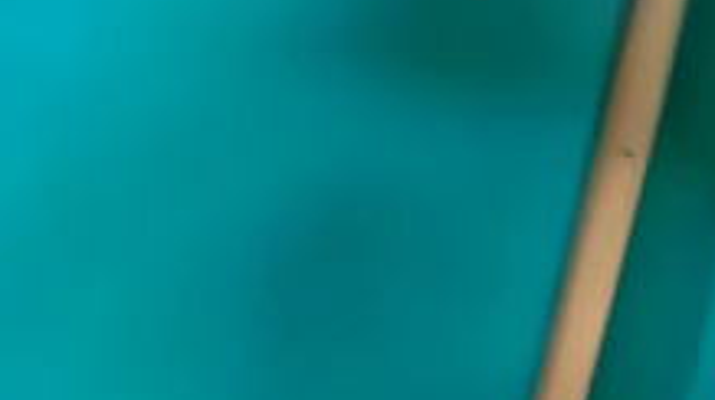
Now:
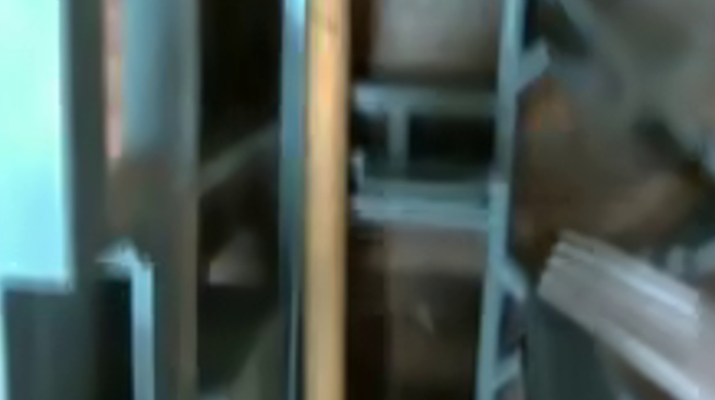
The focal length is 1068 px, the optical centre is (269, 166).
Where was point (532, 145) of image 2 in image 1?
out of view
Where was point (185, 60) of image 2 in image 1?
out of view
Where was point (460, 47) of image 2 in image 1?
out of view
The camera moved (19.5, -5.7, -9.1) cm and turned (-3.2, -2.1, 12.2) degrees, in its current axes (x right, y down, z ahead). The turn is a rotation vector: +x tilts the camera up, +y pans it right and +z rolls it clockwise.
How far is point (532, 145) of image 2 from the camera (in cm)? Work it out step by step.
Same point in image 1: out of view, so can't triangulate
Depth by eye ~ 19.2 cm
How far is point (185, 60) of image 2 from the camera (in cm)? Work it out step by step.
Same point in image 1: out of view, so can't triangulate
Depth by eye ~ 13.3 cm
